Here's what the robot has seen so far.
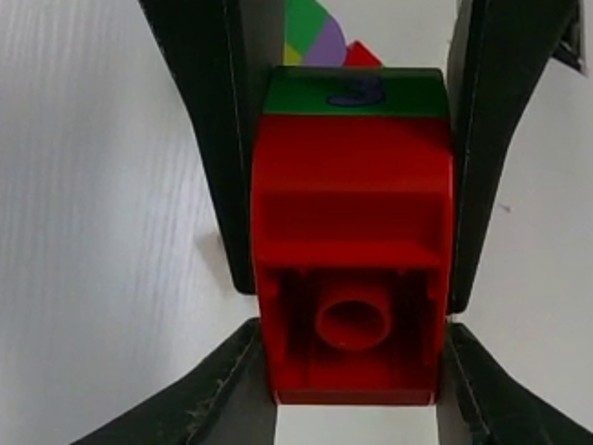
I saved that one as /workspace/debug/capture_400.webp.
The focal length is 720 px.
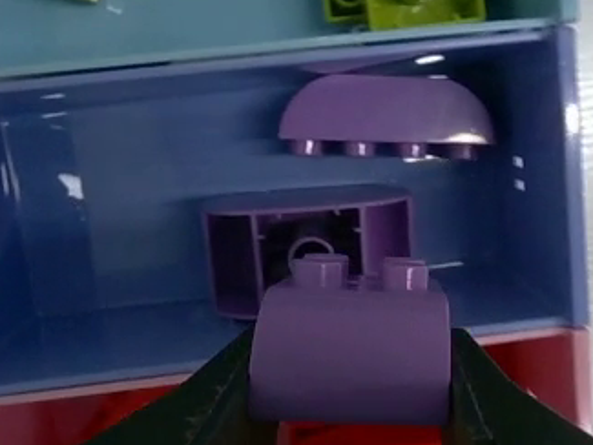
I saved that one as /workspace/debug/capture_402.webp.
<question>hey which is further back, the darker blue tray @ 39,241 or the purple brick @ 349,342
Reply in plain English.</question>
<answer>The more distant is the darker blue tray.</answer>
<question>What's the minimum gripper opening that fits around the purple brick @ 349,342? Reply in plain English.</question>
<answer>Around 1.2 inches across.</answer>
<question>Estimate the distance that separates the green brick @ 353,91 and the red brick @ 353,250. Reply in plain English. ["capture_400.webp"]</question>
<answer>I'd say 1.2 inches.</answer>
